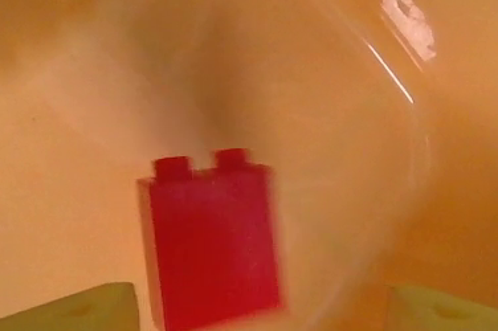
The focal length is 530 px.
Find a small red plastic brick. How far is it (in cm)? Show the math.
Position in the image: (212, 242)
Edge pixels: (203, 170), (218, 324)
Span in the image = √((218 − 203)² + (324 − 170)²) = 155 px
Real span ≈ 4.8 cm
Depth = focal length × real span / span in the image = 530 × 4.8 / 155 = 16.4 cm
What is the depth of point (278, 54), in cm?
19.4
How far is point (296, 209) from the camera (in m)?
0.192
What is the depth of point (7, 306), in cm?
15.4
